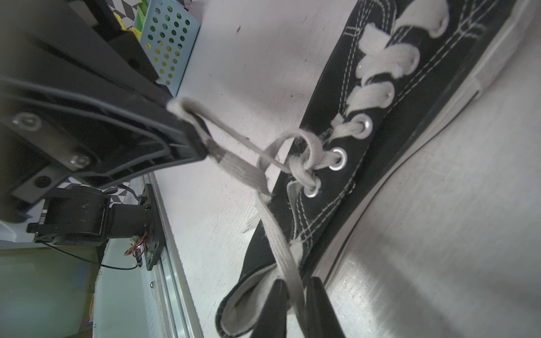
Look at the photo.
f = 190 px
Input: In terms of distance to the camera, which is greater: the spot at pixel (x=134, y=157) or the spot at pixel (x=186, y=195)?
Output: The spot at pixel (x=186, y=195).
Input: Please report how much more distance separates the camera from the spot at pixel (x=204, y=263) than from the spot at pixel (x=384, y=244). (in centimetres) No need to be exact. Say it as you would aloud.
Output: Twelve centimetres.
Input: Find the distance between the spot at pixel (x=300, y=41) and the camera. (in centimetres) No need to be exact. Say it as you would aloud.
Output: Nineteen centimetres.
